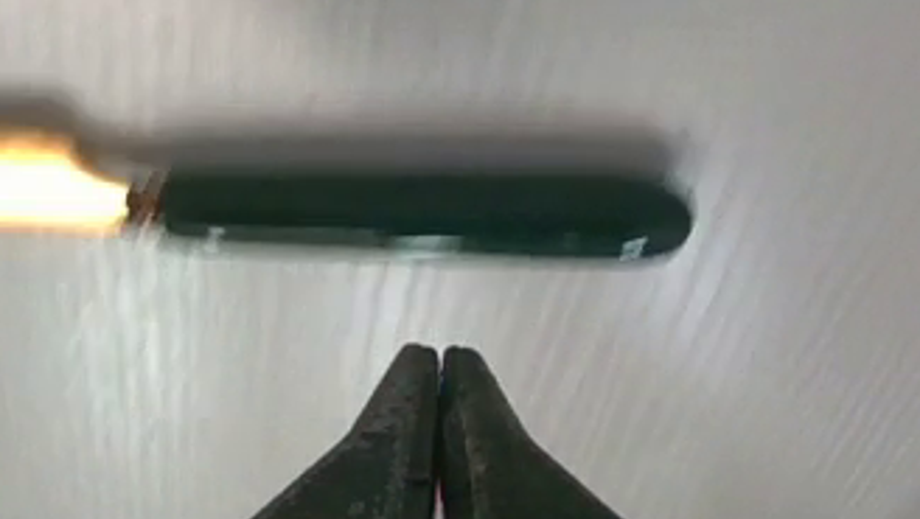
Q: How long would the dark green handle at (x=612, y=217) be if I held it up to a ruler in centimeters? Tell me briefly.
A: Lengthwise, the dark green handle at (x=612, y=217) comes in at around 8.5 centimeters.
